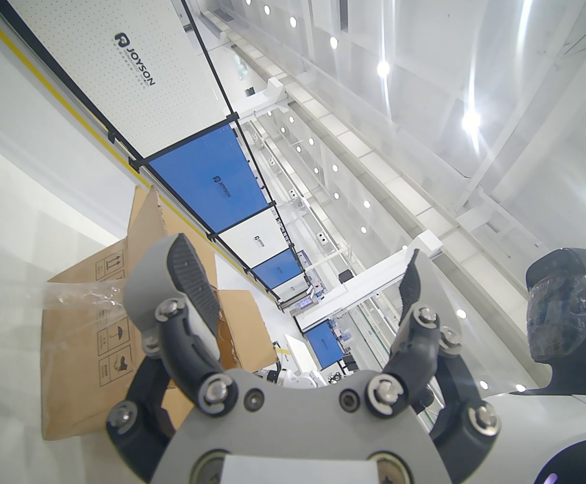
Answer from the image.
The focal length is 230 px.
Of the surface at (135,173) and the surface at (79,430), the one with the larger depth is the surface at (135,173).
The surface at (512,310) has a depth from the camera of 5.3 m.
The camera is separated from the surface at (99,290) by 0.3 m.
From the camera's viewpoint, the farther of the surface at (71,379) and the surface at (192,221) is the surface at (192,221).
